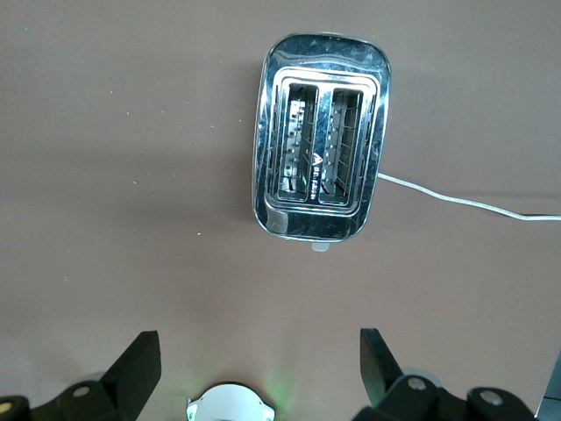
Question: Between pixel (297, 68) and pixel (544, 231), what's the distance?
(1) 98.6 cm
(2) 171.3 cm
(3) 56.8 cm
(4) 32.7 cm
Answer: (3)

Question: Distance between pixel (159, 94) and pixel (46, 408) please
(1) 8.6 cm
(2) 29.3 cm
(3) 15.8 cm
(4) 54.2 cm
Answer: (4)

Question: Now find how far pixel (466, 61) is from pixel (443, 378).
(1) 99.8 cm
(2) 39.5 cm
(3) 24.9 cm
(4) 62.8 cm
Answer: (4)

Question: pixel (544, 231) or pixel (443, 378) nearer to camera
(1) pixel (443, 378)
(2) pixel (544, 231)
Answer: (2)

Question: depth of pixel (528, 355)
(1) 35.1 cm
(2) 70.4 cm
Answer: (2)

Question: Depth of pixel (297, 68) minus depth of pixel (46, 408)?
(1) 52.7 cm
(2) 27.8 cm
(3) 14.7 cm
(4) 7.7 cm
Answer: (2)

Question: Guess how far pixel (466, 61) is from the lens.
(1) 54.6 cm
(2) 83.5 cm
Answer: (1)

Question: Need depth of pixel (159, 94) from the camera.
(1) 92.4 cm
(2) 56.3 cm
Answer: (2)

